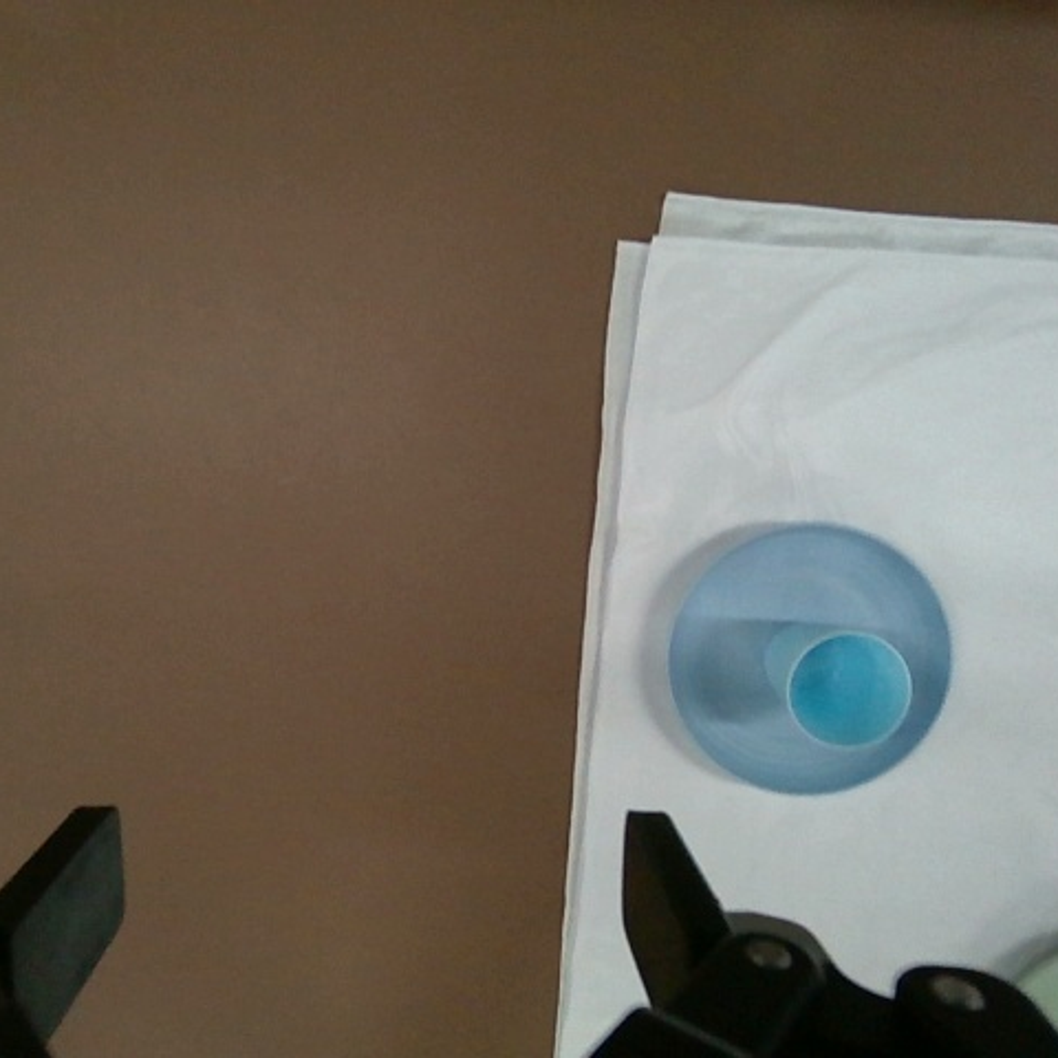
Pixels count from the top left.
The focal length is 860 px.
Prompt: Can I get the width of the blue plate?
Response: 0.198 m

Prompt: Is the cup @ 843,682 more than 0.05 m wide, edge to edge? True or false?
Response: true

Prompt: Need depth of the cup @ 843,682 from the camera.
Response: 0.592 m

